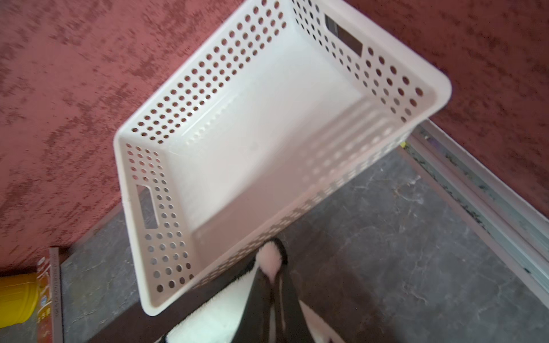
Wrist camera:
(1) Which is closest to the camera between the spot at pixel (274, 331) and the spot at pixel (481, 156)?
a) the spot at pixel (481, 156)
b) the spot at pixel (274, 331)
Solution: b
(2) Pick the farther one: the spot at pixel (437, 94) or the spot at pixel (372, 80).
a) the spot at pixel (372, 80)
b) the spot at pixel (437, 94)
Solution: a
(3) Work out whether the spot at pixel (432, 55) or the spot at pixel (288, 97) is the more distant one.
a) the spot at pixel (288, 97)
b) the spot at pixel (432, 55)
Solution: a
(4) Measure how far the spot at pixel (481, 156) and the spot at pixel (437, 94) are from each other.
a) 0.143 m
b) 0.291 m
Solution: a
(5) Tell me if the spot at pixel (274, 313) is beyond 0.1 m from the camera.
a) Yes
b) No
Solution: b
(6) How far is the spot at pixel (274, 331) located from the spot at pixel (372, 80)?
a) 0.226 m
b) 0.351 m
Solution: a
